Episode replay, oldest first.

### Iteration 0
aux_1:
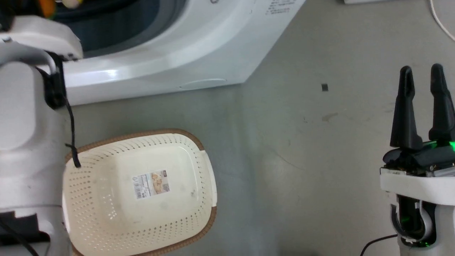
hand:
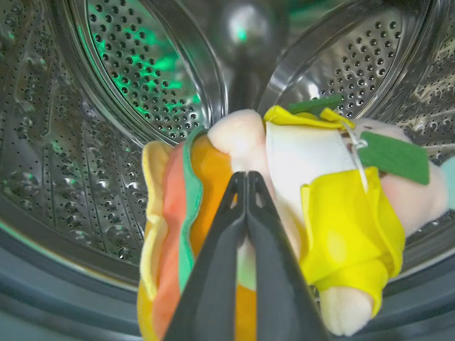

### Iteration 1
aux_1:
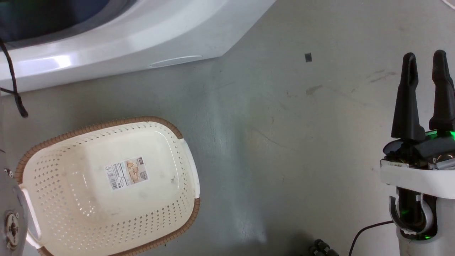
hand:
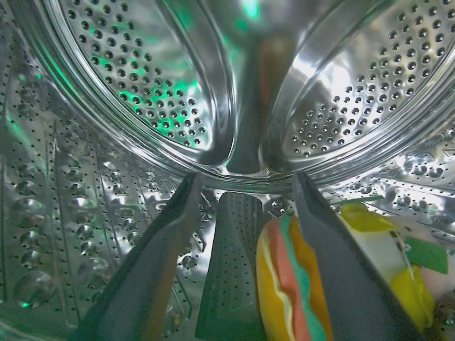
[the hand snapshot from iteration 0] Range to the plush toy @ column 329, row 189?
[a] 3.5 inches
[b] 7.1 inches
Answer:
a
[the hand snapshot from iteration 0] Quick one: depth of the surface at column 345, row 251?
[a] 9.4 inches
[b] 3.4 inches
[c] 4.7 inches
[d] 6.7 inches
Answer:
b
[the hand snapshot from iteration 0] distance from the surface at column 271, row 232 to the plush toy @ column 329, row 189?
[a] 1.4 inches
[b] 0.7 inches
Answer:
a
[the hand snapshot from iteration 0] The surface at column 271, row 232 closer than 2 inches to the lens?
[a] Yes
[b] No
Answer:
b
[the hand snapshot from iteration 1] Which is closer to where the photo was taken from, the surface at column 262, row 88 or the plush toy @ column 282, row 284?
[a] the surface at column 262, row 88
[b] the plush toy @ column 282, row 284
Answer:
b
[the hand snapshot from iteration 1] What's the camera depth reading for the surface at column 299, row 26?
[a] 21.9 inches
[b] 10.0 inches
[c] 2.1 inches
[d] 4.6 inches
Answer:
b
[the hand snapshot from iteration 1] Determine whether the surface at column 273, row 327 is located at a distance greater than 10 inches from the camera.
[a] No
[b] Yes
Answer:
a
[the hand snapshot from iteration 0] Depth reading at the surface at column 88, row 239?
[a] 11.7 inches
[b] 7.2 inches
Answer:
b
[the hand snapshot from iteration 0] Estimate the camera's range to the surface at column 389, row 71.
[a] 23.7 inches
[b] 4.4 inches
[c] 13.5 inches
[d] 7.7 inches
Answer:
c
